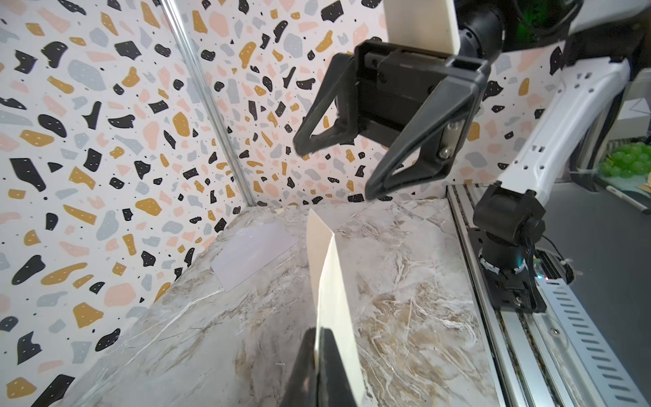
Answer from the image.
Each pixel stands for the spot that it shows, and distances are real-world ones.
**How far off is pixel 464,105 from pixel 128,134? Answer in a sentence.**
My estimate is 0.709 meters.

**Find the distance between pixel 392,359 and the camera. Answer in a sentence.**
It's about 0.351 meters away.

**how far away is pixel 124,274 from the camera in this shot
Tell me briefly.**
0.542 meters.

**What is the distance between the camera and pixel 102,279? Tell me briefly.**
Approximately 0.505 meters.

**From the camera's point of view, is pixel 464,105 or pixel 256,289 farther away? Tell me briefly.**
Looks like pixel 256,289.

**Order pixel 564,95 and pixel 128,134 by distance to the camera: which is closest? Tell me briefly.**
Pixel 564,95, I think.

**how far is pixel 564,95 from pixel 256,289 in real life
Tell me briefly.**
0.634 meters

